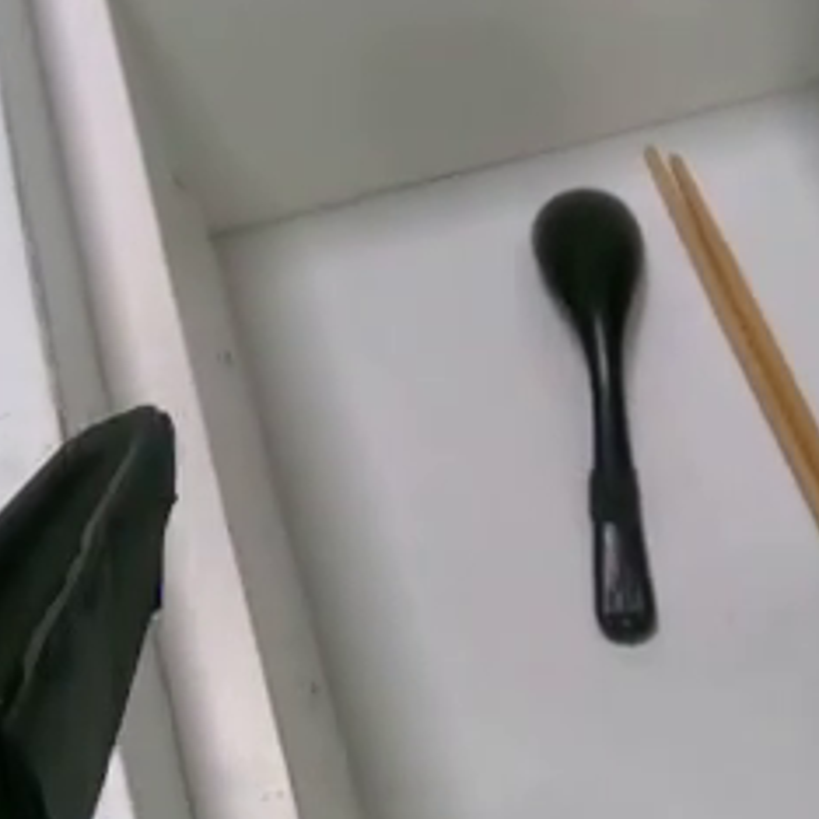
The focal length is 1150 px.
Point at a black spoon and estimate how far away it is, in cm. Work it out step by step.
Location: (617, 533)
Endpoints: (585, 190), (602, 634)
Apparent span = sqrt((602 - 585)**2 + (634 - 190)**2) = 444 px
Actual span ~ 15.3 cm
Depth = focal length * actual span / apparent span = 1150 * 15.3 / 444 = 39.6 cm
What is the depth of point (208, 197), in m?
0.40
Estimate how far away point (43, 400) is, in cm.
20.3
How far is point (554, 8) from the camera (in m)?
0.37
